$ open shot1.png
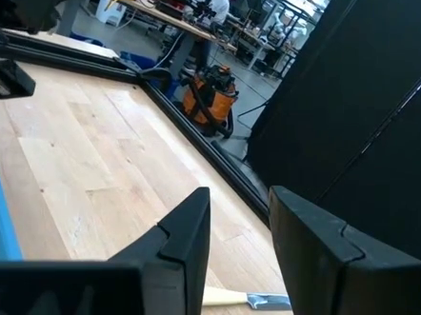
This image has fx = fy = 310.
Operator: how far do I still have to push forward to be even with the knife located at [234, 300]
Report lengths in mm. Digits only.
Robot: 152
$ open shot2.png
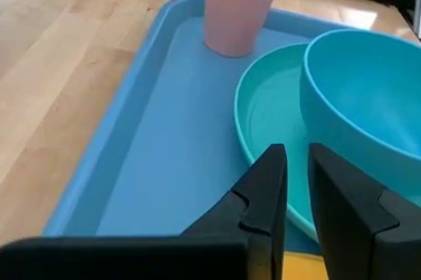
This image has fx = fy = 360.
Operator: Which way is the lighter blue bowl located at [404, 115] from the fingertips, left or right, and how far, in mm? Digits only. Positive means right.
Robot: 119
